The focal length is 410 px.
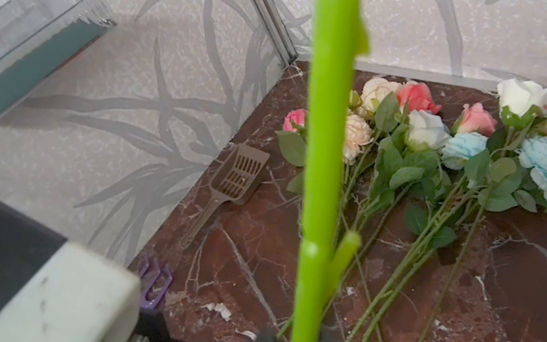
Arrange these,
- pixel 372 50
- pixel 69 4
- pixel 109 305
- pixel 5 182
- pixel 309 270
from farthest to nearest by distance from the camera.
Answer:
pixel 372 50 > pixel 5 182 > pixel 69 4 > pixel 109 305 > pixel 309 270

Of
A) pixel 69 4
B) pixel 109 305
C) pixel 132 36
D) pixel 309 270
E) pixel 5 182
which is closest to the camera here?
pixel 309 270

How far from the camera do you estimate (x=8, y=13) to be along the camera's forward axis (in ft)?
1.858

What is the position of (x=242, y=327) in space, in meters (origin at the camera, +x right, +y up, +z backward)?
(-0.040, -0.190, -0.587)

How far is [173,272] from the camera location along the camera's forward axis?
694mm

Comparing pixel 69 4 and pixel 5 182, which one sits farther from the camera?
pixel 5 182

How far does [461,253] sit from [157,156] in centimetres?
55.1

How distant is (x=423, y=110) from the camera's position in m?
0.584

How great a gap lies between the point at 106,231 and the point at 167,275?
168mm

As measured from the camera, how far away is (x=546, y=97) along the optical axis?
0.473m

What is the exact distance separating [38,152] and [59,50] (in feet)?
0.611

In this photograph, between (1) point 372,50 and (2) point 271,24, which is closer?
(1) point 372,50

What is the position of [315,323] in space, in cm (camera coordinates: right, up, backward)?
(0.8, -2.6, -8.0)

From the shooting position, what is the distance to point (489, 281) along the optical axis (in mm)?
483

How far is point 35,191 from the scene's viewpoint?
2.214 ft

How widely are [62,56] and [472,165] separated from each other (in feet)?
1.764

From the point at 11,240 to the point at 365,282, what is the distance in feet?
1.598

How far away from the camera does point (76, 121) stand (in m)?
0.683

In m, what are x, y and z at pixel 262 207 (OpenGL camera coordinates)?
(-0.017, -0.052, -0.693)

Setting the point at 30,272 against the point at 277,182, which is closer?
the point at 30,272

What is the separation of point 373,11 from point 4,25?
1.884ft

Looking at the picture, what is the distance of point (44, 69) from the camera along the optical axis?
534mm

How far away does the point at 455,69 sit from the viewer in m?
0.692
